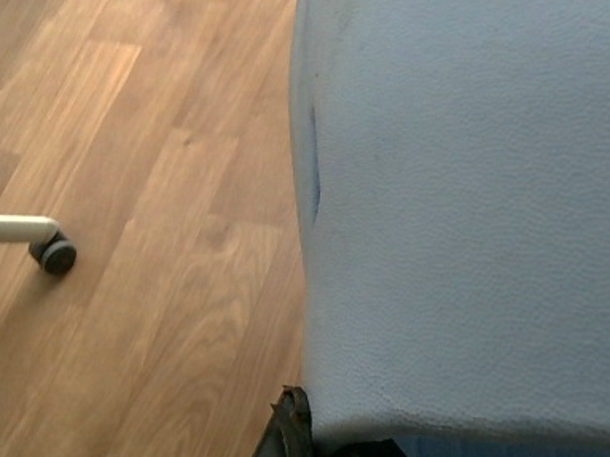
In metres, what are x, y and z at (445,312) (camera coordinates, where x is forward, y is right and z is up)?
(0.070, 0.015, -0.009)

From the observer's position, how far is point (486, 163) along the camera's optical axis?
0.074 meters

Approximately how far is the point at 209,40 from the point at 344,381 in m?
0.888

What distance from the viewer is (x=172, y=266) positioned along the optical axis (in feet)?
2.425

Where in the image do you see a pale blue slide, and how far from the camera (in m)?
[512, 171], 0.072 m

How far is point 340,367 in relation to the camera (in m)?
0.076

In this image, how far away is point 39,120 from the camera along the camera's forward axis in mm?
889

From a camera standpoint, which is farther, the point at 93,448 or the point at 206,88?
the point at 206,88

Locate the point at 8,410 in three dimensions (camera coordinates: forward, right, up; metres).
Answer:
(0.690, -0.339, -0.208)

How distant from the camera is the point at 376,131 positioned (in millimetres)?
83

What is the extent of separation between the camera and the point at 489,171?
7.3 centimetres

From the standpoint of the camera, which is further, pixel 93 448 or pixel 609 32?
pixel 93 448

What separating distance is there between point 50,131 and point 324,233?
2.879ft

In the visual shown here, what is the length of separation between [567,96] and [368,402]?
4.1 cm

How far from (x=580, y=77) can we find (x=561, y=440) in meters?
0.040

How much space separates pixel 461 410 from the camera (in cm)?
6.7

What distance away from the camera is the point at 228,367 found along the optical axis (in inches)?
26.29

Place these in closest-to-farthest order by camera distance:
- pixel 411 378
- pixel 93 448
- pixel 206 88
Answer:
pixel 411 378, pixel 93 448, pixel 206 88
